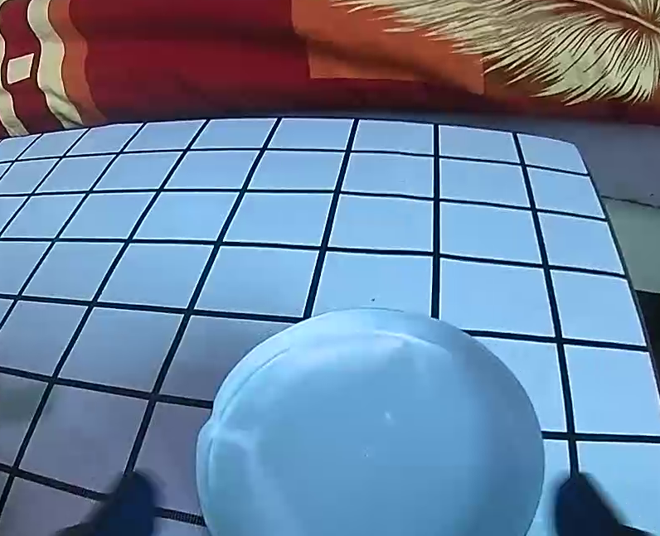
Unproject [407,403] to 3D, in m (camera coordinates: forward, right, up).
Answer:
(0.099, 0.016, -0.027)

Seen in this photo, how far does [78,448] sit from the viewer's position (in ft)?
0.48

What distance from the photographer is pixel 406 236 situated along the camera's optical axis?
211 mm

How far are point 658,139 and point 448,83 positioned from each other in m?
0.16

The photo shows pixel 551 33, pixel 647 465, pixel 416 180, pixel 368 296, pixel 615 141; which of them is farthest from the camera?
pixel 615 141

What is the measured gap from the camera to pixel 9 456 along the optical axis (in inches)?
5.69

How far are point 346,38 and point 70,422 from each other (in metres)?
0.25

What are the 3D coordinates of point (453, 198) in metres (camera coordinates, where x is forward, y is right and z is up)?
(0.229, 0.056, 0.033)

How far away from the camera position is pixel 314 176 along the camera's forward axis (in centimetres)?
24.7

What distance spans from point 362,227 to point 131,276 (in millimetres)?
101

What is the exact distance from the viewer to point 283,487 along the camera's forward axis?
8.7cm

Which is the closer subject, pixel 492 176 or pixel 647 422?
pixel 647 422

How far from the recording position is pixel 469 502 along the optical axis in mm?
82

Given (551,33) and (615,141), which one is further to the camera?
(615,141)

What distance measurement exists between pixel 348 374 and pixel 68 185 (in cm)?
23.6

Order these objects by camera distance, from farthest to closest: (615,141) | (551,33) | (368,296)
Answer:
(615,141), (551,33), (368,296)

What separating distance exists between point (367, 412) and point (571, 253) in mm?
145

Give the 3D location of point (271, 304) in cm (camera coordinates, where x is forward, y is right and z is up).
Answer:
(18.8, -2.2, -1.3)

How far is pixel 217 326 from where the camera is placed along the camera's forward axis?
18.2cm

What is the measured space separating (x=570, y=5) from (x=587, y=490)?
0.973 feet

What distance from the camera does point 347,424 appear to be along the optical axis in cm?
9.6

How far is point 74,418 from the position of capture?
155mm

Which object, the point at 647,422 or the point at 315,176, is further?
the point at 315,176
